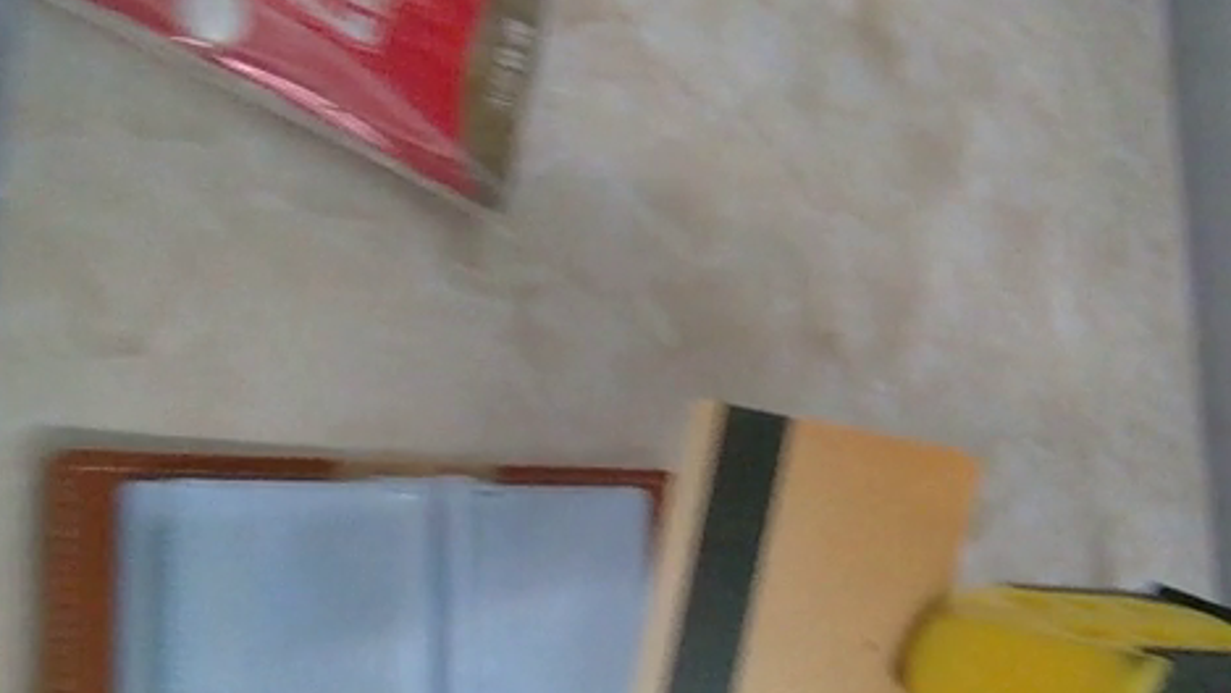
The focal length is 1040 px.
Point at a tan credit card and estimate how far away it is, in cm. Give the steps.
Position in the image: (809, 534)
Edges: (646, 639), (903, 690)
Size in the image = √((903 - 646)² + (690 - 639)²) = 262 px
Physical size ≈ 4.7 cm
Distance from the camera = focal length × physical size / size in the image = 1040 × 4.7 / 262 = 18.7 cm
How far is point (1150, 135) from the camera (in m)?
0.597
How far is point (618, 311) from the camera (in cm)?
29.0
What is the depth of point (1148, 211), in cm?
58.5
